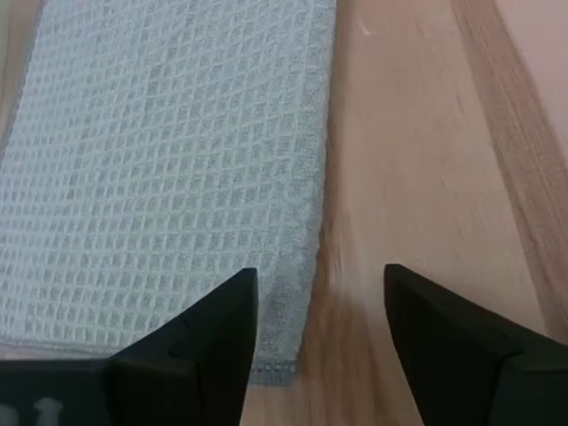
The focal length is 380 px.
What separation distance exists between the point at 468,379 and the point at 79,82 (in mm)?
217

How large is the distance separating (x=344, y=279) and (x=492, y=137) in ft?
0.187

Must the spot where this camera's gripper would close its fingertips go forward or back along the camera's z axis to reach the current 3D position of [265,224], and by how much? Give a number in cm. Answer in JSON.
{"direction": "forward", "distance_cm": 2.2}

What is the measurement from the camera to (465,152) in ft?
0.350

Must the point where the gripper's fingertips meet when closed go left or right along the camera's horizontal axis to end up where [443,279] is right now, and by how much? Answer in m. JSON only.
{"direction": "right", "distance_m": 0.033}

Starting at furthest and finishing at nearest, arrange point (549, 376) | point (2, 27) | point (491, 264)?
1. point (2, 27)
2. point (491, 264)
3. point (549, 376)

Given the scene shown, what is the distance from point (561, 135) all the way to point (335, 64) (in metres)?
0.071

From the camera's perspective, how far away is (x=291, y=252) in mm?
124

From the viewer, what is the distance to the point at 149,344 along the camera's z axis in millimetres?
63

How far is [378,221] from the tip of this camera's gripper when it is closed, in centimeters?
2.6

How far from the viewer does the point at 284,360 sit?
11.7 cm

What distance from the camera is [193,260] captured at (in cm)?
14.2

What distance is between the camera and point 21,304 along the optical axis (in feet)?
0.610

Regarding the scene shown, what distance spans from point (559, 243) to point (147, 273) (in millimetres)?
136

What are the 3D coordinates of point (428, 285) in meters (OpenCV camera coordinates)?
(0.034, 0.017, 0.090)

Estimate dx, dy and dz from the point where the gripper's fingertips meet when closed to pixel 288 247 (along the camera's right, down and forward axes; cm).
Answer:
(-0.8, -0.9, 1.6)

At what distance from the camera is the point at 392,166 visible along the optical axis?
115 millimetres

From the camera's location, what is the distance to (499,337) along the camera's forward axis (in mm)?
64

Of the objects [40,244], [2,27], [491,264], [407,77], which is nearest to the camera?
[491,264]

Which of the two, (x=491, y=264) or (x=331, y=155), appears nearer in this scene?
(x=491, y=264)

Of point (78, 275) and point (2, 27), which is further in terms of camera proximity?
point (2, 27)

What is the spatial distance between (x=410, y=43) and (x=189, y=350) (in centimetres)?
11.1

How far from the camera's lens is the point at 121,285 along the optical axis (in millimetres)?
157

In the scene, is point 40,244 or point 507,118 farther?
point 40,244

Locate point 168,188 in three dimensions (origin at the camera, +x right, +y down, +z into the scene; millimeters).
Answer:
(-47, -10, 155)

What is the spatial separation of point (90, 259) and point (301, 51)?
0.125m

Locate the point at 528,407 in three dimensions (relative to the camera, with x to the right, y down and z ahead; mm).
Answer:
(33, 27, 52)
